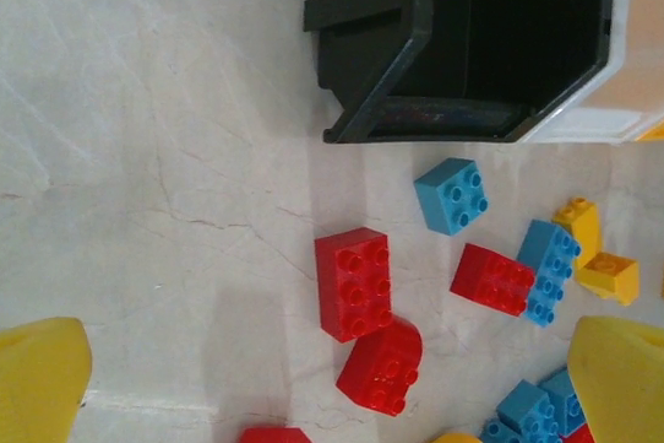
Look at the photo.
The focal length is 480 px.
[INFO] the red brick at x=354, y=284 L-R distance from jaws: right 1.4 cm
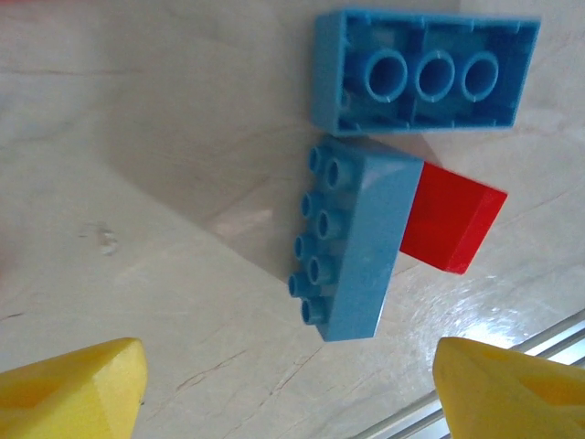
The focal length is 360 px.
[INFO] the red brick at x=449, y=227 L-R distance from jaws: right 5.3 cm
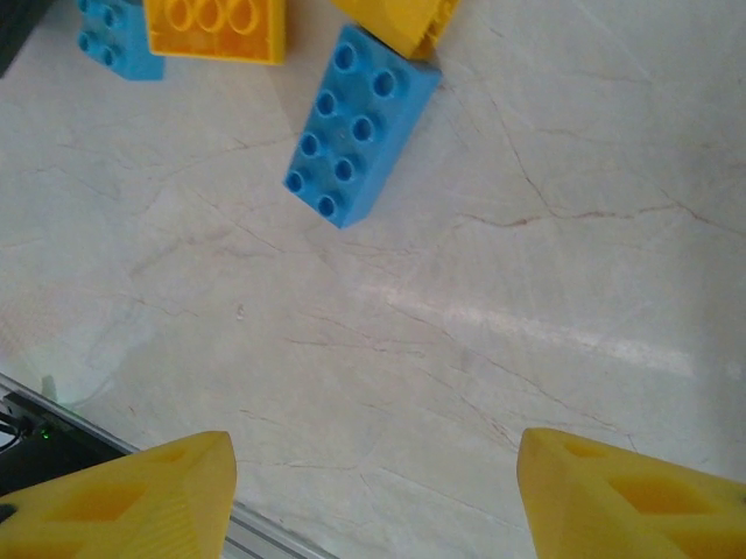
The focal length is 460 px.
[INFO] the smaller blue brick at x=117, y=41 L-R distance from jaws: left 11.1 cm
